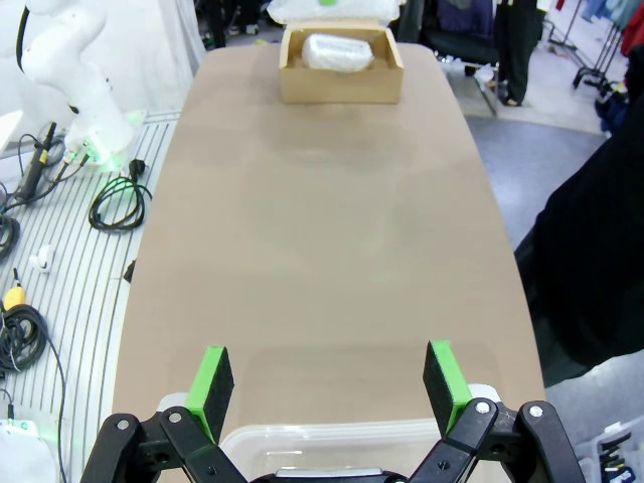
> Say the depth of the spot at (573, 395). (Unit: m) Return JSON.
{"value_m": 1.256}
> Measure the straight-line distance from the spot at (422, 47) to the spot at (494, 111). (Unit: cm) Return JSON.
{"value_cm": 157.8}
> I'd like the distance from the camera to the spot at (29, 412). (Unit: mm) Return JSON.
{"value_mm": 496}
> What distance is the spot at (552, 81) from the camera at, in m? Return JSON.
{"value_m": 2.451}
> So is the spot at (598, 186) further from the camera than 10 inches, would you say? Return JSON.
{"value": true}
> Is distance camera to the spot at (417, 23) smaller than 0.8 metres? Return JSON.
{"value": false}
